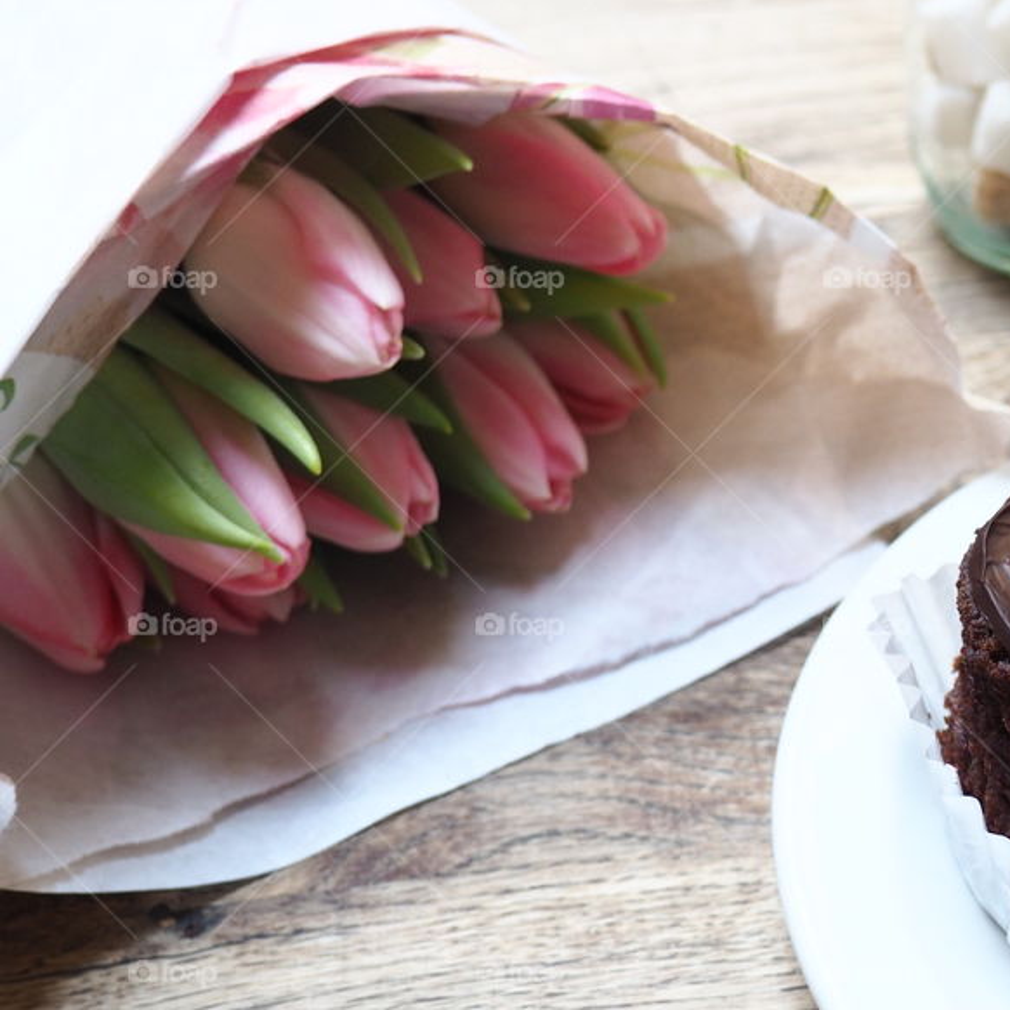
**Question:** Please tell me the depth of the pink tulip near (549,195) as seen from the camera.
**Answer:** roughly 396 millimeters

